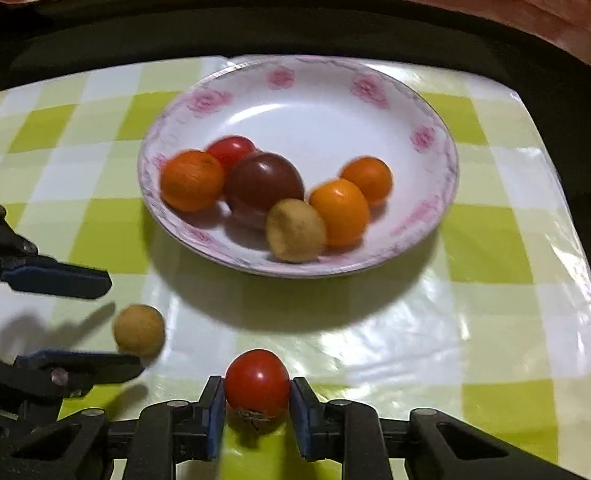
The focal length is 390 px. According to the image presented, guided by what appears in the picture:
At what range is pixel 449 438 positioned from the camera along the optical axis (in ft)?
0.251

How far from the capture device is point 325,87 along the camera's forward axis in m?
0.269

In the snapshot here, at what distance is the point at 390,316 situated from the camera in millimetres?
190

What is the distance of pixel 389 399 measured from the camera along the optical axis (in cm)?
16.7

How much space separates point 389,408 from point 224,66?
0.944 ft

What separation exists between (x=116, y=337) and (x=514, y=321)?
0.678 feet

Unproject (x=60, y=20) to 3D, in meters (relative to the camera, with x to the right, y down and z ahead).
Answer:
(-0.236, -0.243, 0.309)

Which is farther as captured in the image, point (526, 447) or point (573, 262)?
point (573, 262)

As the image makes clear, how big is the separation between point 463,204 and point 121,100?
0.898 ft

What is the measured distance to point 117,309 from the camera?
19.3cm

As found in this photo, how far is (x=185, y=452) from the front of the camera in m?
0.090

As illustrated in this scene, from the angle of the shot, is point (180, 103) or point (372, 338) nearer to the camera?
point (372, 338)

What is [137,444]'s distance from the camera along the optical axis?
0.069m

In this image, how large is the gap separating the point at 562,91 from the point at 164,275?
1.253 feet

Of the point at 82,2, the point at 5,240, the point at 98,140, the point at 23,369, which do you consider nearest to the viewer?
the point at 23,369

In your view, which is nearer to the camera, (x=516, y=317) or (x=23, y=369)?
(x=23, y=369)

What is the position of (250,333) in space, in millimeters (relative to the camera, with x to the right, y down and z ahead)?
(-22, 46, 186)

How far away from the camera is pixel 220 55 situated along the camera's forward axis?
0.328 metres

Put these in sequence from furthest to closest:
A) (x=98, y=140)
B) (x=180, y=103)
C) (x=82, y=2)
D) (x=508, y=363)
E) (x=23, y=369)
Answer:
(x=82, y=2)
(x=98, y=140)
(x=180, y=103)
(x=508, y=363)
(x=23, y=369)

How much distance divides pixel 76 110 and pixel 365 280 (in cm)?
27.8

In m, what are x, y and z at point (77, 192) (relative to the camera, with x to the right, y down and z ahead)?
(-0.149, -0.037, 0.240)

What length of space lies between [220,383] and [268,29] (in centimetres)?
29.5

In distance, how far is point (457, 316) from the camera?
0.189 m
